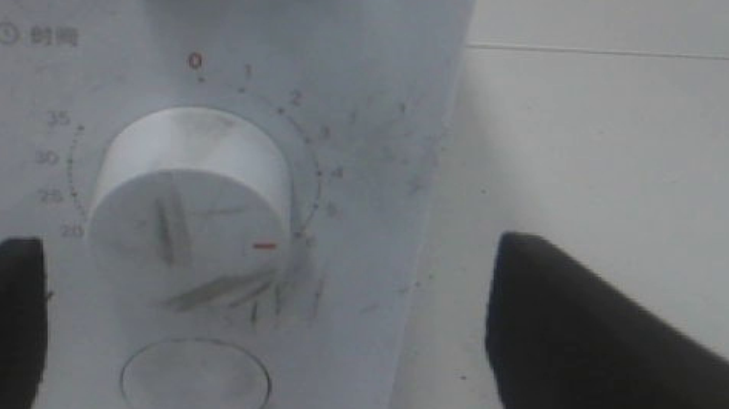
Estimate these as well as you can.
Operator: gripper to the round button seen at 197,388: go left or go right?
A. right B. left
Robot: B.
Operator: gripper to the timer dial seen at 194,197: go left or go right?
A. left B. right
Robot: A.
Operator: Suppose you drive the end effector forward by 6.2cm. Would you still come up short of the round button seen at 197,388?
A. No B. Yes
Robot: A.
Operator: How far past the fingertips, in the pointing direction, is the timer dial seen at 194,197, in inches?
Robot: 0.6in.
